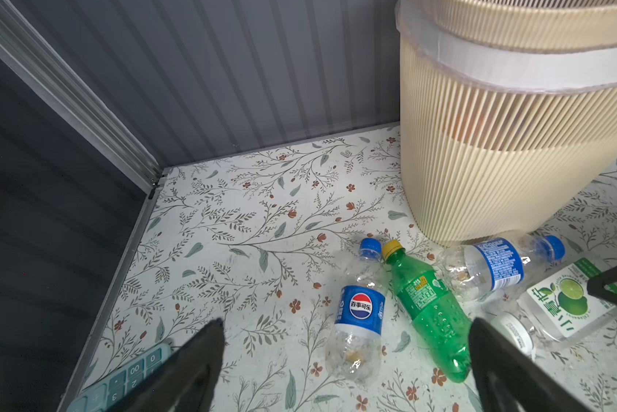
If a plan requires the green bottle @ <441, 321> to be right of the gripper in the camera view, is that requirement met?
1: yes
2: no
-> 1
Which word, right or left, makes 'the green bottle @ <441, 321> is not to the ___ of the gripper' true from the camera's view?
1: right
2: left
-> 2
